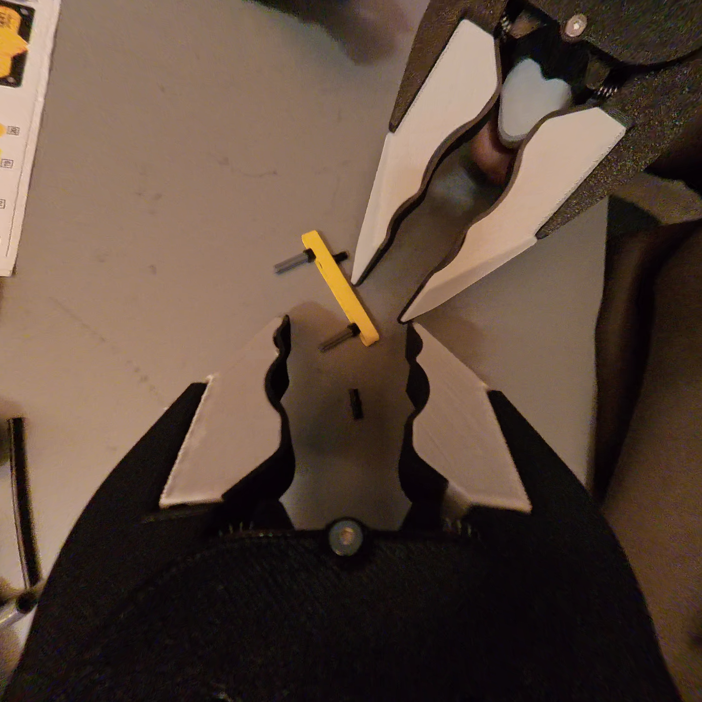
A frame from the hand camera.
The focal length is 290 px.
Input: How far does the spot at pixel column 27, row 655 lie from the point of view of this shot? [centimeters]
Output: 7.5
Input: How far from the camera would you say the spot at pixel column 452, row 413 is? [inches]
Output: 3.2
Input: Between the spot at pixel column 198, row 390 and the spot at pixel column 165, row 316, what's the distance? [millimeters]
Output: 75
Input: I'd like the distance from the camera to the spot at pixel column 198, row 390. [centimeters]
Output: 9.0
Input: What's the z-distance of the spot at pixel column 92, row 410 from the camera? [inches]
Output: 5.1
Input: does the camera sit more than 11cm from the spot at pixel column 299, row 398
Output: Yes
